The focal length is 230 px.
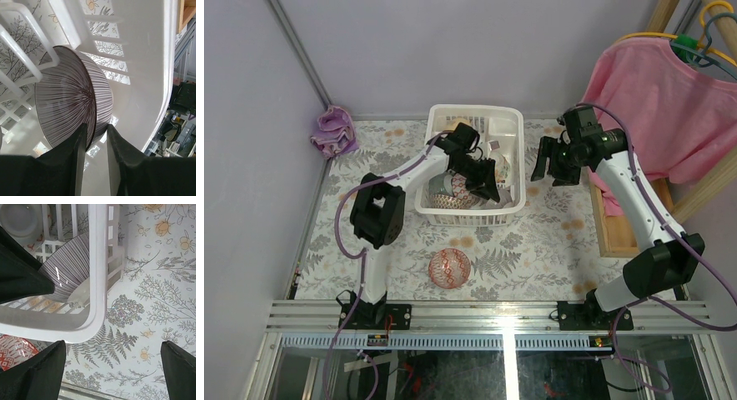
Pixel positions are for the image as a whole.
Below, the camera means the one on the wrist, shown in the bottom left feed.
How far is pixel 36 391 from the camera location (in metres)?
0.093

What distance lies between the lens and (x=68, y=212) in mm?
357

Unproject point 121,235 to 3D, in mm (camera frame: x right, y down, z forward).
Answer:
(35, -98, 343)

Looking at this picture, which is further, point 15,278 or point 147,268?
point 147,268

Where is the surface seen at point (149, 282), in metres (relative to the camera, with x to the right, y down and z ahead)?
(0.078, -0.029, 0.350)

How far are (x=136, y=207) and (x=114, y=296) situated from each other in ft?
0.452

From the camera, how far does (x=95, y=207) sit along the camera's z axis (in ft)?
0.640

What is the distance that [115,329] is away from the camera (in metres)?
0.405

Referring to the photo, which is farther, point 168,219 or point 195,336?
point 195,336

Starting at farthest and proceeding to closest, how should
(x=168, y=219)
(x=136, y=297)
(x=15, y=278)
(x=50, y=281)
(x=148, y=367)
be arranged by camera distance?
(x=148, y=367)
(x=136, y=297)
(x=168, y=219)
(x=50, y=281)
(x=15, y=278)

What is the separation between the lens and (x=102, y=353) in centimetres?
43.5

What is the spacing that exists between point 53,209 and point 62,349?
0.251 meters

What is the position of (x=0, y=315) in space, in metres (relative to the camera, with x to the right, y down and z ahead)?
(-0.125, 0.018, 0.309)

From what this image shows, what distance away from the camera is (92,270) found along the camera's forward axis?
0.712 feet

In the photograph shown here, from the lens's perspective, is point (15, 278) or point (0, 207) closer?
point (15, 278)

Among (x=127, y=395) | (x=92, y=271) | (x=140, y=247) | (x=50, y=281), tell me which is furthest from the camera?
(x=127, y=395)

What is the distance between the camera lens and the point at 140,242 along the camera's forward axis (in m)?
0.336

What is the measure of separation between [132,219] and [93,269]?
6.00 inches

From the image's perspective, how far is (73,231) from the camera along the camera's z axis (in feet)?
1.173

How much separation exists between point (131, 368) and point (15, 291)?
0.259m

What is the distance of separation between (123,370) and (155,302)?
0.495ft

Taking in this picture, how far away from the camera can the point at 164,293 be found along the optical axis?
0.346 meters

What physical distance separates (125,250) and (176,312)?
0.397 feet
